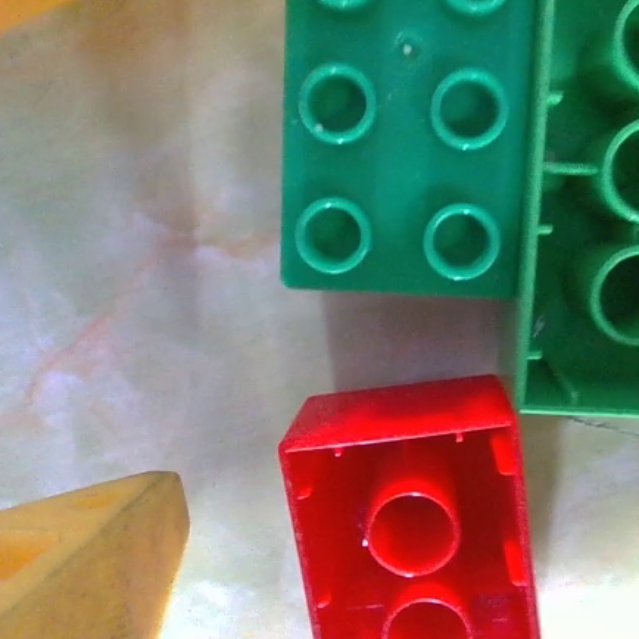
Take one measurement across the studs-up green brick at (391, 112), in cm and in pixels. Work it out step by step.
Actual size ≈ 3.1 cm
Opposite edges: (285, 110), (532, 115)
Size in pixels = √((532 - 285)² + (115 - 110)²) = 247 px
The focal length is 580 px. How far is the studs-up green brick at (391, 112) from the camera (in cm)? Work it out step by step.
Depth = focal length · actual size / size in pixels = 580 · 3.1 / 247 = 7.3 cm
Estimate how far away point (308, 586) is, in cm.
7.9
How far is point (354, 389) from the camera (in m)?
0.100
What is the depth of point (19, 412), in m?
0.102
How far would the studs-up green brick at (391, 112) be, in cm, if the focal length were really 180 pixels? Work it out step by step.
Depth = focal length · actual size / size in pixels = 180 · 3.1 / 247 = 2.3 cm
